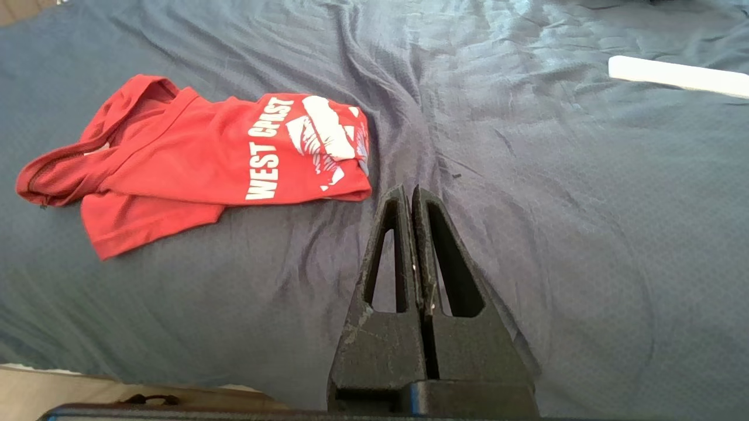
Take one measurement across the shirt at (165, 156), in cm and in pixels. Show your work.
True size ≈ 31.8 cm
Opposite edges: (17, 191), (362, 111)
Size in the image = √((362 - 17)² + (191 - 111)²) = 354 px
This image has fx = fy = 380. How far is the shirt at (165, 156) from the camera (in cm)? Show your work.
Depth = focal length × true size / size in the image = 380 × 31.8 / 354 = 34.1 cm
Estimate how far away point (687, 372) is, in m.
0.282
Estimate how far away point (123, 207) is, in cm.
32.9
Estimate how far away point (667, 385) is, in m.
0.279
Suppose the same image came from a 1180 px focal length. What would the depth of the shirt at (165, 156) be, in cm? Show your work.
Depth = focal length × true size / size in the image = 1180 × 31.8 / 354 = 106.0 cm
